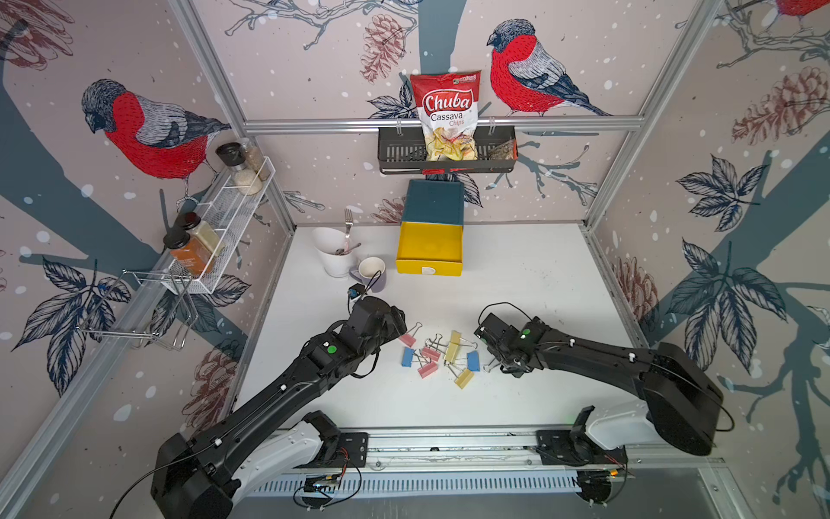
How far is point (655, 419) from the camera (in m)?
0.447
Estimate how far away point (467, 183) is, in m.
1.167
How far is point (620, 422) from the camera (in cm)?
55.2
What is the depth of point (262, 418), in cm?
44.8
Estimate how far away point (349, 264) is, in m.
1.025
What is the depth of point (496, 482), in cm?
70.8
